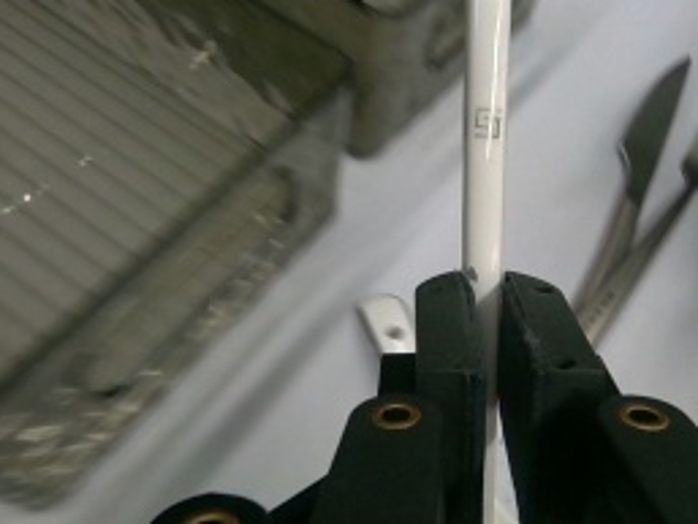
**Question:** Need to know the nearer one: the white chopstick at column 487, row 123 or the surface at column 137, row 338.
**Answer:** The white chopstick at column 487, row 123

